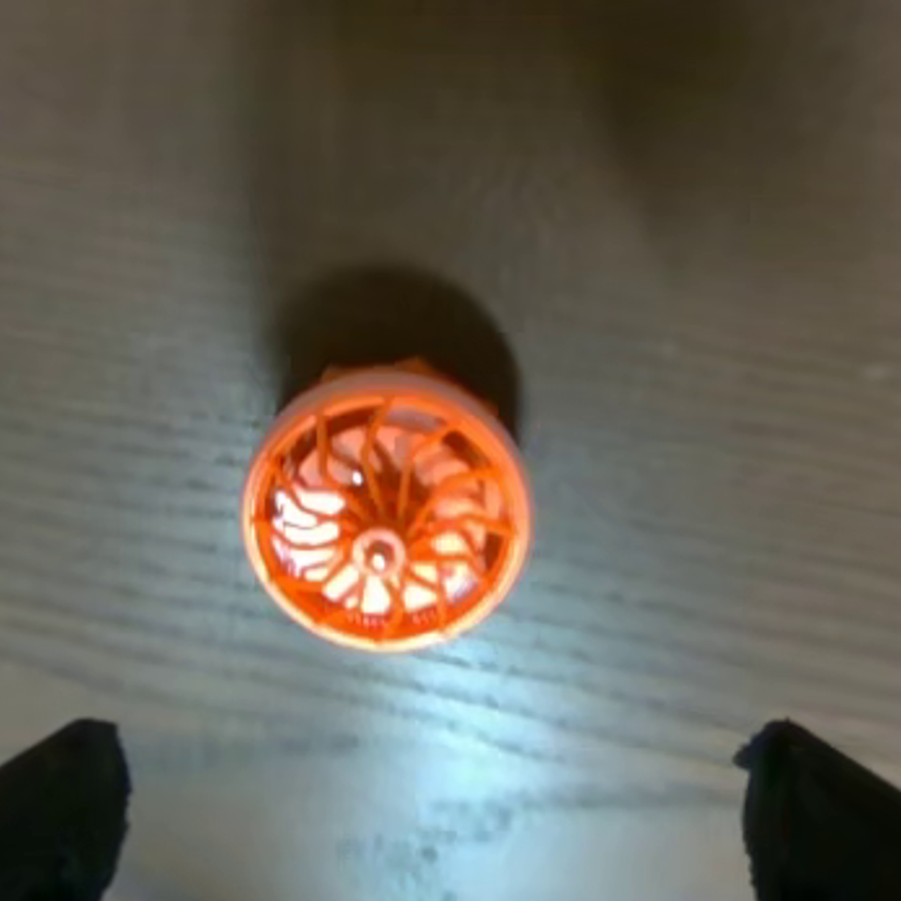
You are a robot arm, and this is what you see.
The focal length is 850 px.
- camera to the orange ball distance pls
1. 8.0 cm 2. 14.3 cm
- 2
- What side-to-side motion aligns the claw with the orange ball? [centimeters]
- left: 0.5 cm
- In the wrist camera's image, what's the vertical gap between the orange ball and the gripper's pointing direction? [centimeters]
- up: 0.4 cm
